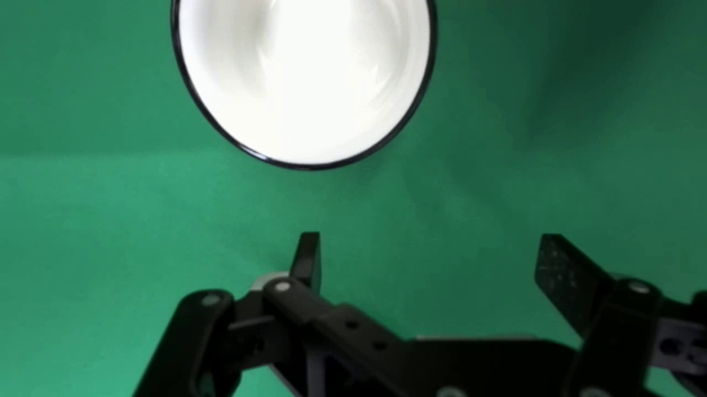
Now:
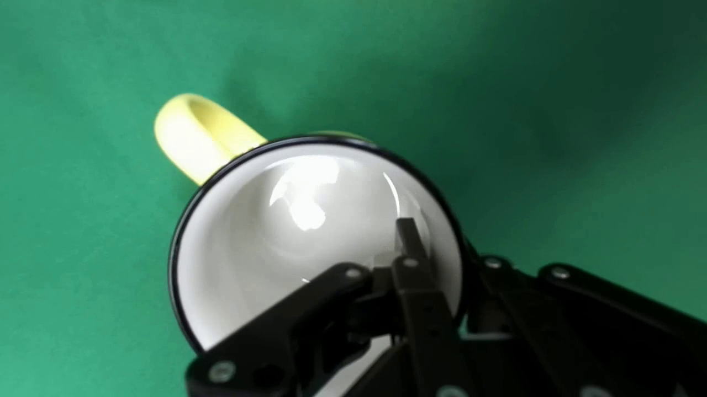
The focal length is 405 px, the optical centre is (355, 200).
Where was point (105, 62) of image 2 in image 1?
[214, 190]
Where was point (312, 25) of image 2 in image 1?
hidden
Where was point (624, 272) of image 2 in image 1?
[644, 265]
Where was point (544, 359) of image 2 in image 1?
on the gripper
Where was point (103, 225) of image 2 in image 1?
[236, 291]
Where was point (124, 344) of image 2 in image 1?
hidden
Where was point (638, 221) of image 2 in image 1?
[650, 226]
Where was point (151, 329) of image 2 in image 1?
hidden
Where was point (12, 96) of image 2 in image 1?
[162, 222]
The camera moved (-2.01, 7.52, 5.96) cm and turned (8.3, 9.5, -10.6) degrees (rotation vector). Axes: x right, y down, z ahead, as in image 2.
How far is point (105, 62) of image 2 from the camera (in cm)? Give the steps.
In image 1: (214, 190)
Lens distortion: small
With the camera's turn undone = (214, 190) rotated by (-8.3, -9.5, 10.6) degrees = (132, 216)
Shift in y = 216 - 62 = 154 px
Pixels from centre = 216 - 200 = 16 px
Depth = (focal length * move down - pixels from centre * move ahead) / shift = (405 * 7.52 - 16 * 5.96) / 154 = (3045.6 - 95.36) / 154 = 2950.24 / 154 = 19.2 cm
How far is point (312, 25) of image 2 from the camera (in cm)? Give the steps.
In image 1: hidden, so can't triangulate
Estimated depth: about 19.1 cm
